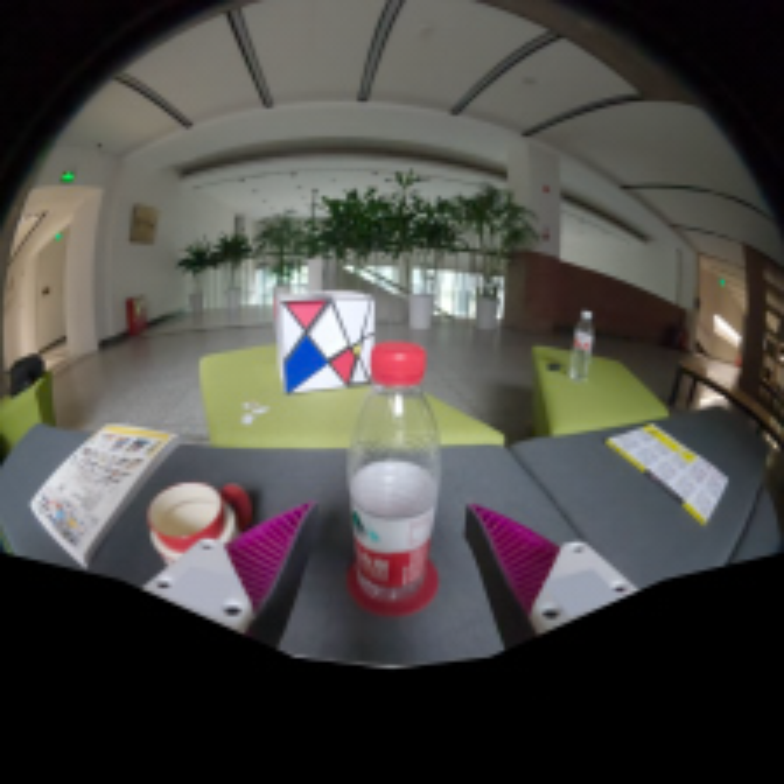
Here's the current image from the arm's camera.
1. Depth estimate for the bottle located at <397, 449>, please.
0.175 meters
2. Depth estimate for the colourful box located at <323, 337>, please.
0.649 meters
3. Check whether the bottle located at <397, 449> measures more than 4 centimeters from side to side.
Yep
